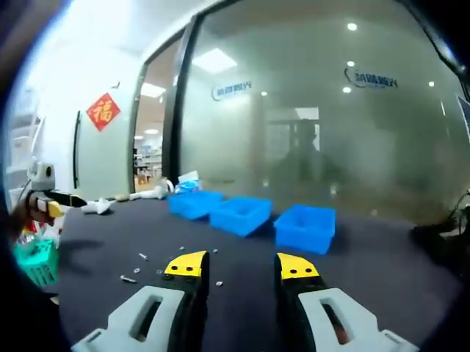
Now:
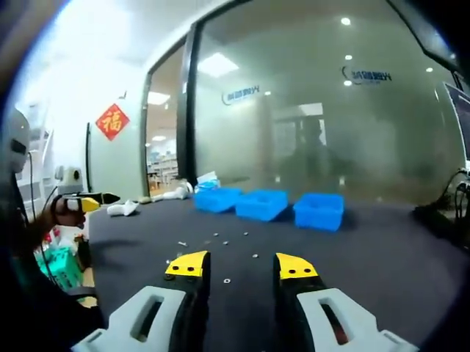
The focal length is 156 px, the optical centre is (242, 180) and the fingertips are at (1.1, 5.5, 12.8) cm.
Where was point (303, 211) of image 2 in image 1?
[286, 229]
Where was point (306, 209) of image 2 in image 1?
[290, 227]
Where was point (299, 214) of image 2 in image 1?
[281, 233]
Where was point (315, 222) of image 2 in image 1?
[300, 243]
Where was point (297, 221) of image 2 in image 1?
[278, 240]
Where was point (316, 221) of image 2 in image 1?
[301, 242]
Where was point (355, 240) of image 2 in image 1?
[346, 265]
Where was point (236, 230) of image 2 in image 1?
[209, 243]
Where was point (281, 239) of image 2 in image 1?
[258, 258]
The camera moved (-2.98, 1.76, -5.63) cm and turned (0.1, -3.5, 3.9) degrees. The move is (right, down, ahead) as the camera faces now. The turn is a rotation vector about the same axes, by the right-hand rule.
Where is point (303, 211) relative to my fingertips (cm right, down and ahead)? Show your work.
In image 1: (286, 229)
Lens distortion: small
With the camera's turn undone = (286, 229) rotated by (-0.1, 3.5, -3.9) degrees = (300, 227)
Parallax in y = 227 − 211 = 16 px
Pixels from centre = 227 − 180 = 47 px
Depth = (focal length × move down − pixels from centre × move ahead) ÷ parallax = (156 × 1.76 − 47 × (-5.63)) ÷ 16 = (274.56 − (-264.61)) ÷ 16 = 539.17 ÷ 16 = 33.7 cm
Right of the camera ≈ 14.1 cm
Down from the camera ≈ 7.1 cm
Offset = (right, down, depth) − fingertips = (14.1, 7.1, 33.7) − (1.1, 5.5, 12.8) = (13.0, 1.6, 20.9) cm
Between the fingers? no
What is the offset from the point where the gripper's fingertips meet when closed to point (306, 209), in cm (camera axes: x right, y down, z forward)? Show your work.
In image 1: (290, 227)
Lens distortion: small
With the camera's turn undone = (290, 227) rotated by (-0.1, 3.5, -3.9) degrees = (304, 225)
Parallax in y = 225 − 209 = 16 px
Pixels from centre = 225 − 180 = 45 px
Depth = (focal length × move down − pixels from centre × move ahead) ÷ parallax = (156 × 1.76 − 45 × (-5.63)) ÷ 16 = (274.56 − (-253.35)) ÷ 16 = 527.91 ÷ 16 = 33.0 cm
Right of the camera ≈ 14.5 cm
Down from the camera ≈ 6.5 cm
Offset = (right, down, depth) − fingertips = (14.5, 6.5, 33.0) − (1.1, 5.5, 12.8) = (13.4, 1.0, 20.2) cm
Between the fingers? no
